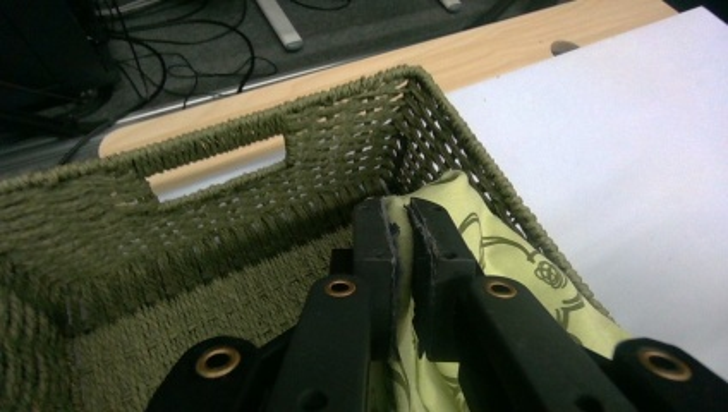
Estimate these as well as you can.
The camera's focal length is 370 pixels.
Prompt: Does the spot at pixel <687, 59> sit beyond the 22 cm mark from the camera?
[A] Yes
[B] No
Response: A

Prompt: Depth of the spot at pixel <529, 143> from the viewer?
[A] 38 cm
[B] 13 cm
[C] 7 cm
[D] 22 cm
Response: A

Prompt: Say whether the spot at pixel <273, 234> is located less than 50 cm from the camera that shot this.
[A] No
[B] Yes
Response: B

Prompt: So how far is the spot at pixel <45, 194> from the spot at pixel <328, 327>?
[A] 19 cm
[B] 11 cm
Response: A

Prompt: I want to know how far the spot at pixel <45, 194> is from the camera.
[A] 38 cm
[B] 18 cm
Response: B

